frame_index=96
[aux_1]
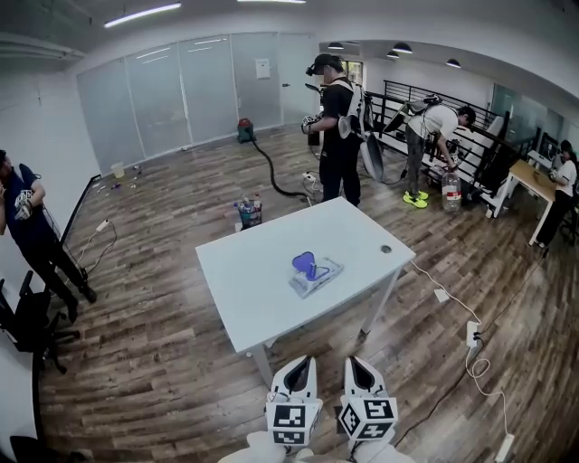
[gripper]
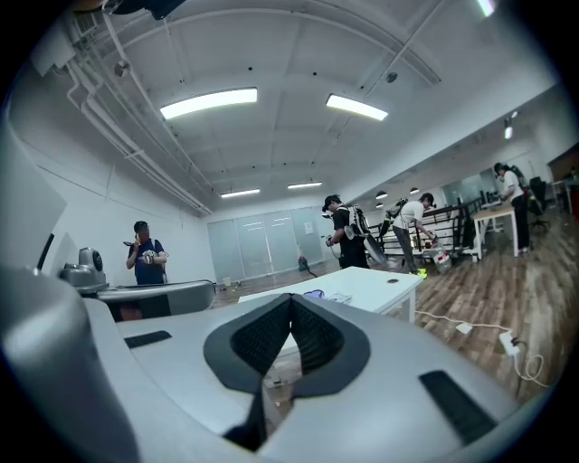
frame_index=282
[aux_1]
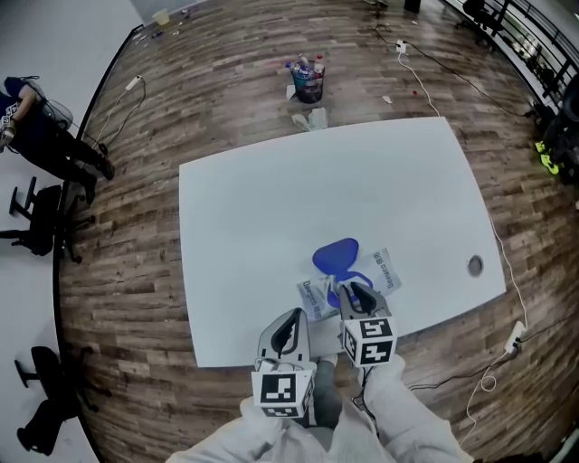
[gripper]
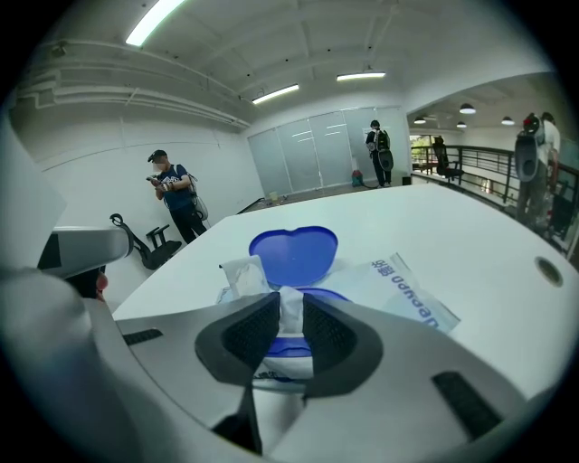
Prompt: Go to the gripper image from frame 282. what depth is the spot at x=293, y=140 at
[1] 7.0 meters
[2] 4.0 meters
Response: 2

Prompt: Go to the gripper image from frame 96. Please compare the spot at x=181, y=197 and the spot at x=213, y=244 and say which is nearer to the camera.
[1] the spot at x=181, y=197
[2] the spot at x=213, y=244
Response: 1

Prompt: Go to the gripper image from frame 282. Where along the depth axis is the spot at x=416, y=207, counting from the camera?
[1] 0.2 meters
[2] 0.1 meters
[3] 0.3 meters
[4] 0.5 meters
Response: 3

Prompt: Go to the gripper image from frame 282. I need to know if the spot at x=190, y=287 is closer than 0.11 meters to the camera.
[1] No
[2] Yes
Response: 1

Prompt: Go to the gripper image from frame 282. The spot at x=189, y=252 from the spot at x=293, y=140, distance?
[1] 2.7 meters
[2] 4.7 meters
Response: 2

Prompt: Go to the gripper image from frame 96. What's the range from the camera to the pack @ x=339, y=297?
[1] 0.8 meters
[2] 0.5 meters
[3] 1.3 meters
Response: 2

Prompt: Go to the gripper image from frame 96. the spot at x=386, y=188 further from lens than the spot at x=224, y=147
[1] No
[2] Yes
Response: 2

